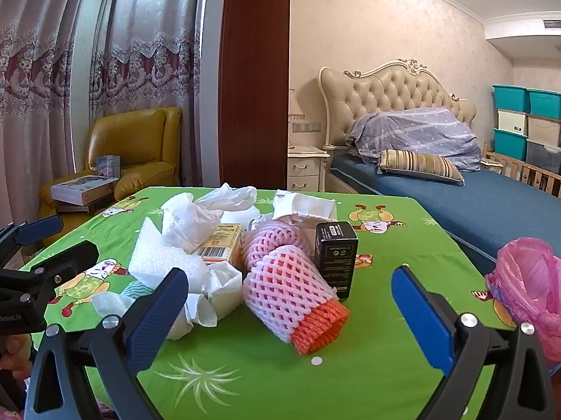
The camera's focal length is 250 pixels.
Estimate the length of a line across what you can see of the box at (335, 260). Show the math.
True size ~ 4.3 cm
Opposite edges: (314, 259), (354, 261)
Apparent size = sqrt((354 - 314)**2 + (261 - 259)**2) = 40 px
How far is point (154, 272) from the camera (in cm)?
21.1
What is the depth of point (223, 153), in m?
0.923
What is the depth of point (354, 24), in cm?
188.5
